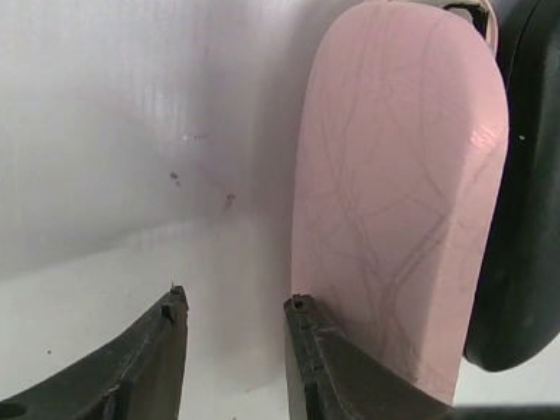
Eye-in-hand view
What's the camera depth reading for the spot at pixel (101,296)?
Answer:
16.8 centimetres
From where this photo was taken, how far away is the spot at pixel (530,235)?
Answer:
20.0 centimetres
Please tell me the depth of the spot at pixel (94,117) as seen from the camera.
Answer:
14.6 centimetres
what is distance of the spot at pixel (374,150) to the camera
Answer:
12.0 centimetres
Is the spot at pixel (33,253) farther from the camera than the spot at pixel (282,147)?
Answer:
nope
